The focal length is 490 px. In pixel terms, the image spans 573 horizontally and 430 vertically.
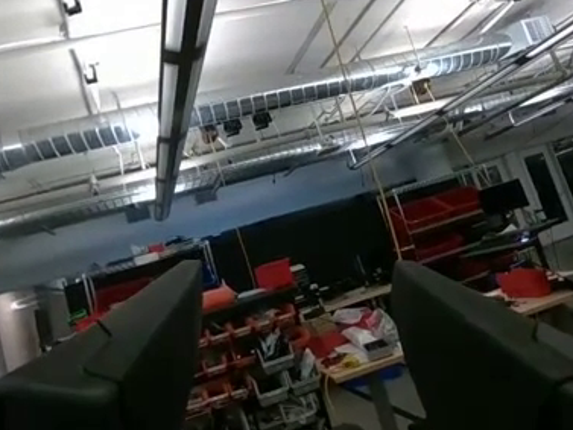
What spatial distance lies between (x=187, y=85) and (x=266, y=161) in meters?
2.765

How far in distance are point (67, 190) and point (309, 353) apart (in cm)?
341.6

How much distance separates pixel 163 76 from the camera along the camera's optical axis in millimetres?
2297

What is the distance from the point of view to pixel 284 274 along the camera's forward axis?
2332mm

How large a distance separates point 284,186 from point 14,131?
2701 millimetres

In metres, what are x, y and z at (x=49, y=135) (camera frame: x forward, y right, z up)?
(3.690, -1.863, 0.620)

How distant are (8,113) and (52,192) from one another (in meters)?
1.187

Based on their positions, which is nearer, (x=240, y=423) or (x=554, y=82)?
(x=240, y=423)

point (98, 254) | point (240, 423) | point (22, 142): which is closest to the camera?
point (240, 423)

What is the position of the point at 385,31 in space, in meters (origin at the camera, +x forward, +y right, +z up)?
(4.205, 0.838, 1.575)

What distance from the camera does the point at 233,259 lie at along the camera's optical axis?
4.826 metres

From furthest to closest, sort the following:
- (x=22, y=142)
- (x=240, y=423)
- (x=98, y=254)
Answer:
1. (x=98, y=254)
2. (x=22, y=142)
3. (x=240, y=423)

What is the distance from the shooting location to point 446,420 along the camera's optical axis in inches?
3.40

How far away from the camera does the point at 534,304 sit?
2.528 m

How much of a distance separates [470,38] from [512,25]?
427mm

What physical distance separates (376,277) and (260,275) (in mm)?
2704

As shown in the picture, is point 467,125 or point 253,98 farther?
point 467,125

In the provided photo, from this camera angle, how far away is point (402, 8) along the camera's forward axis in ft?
12.941

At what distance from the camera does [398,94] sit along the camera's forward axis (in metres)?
5.160

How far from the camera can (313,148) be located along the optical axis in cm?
521.4

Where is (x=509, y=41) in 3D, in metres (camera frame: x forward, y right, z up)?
(4.623, 2.055, 1.605)

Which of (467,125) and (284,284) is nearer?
(284,284)

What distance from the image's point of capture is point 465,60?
4.634 m
